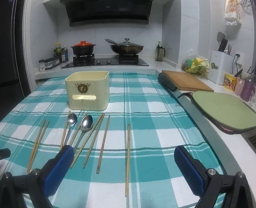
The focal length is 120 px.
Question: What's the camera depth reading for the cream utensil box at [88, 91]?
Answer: It's about 414mm away.

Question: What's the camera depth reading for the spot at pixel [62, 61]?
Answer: It's about 1174mm away.

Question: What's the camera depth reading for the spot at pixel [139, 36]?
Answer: It's about 1248mm away.

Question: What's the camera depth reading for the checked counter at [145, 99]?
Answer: It's about 541mm away.

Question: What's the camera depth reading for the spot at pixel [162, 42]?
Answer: It's about 1249mm away.

